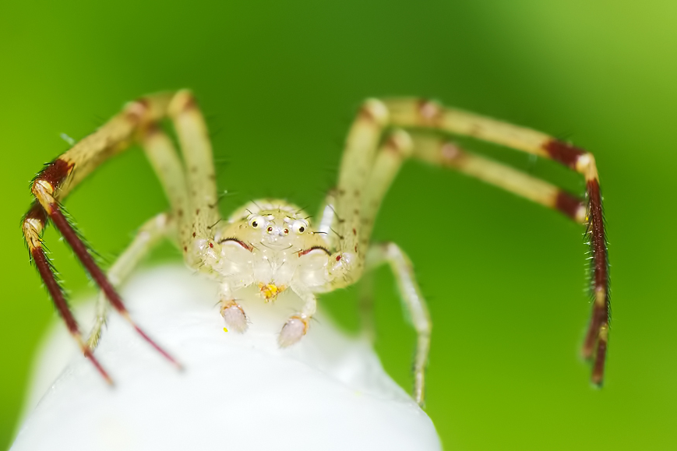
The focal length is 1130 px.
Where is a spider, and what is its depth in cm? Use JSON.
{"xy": [288, 230], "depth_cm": 2.3}
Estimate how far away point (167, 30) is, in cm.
2.7
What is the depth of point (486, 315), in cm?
2.4
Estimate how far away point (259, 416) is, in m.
0.017
